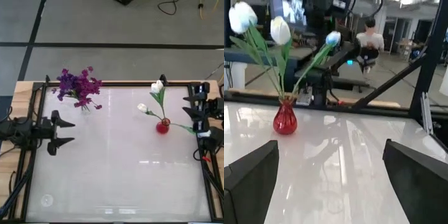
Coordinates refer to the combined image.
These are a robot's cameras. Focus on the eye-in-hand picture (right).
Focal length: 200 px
Operator: Next: overall length of the red vase @ (285, 119). (in mm)
Robot: 96
Operator: How wide does the hand have to open to take the red vase @ (285, 119)? (in mm)
Robot: 55
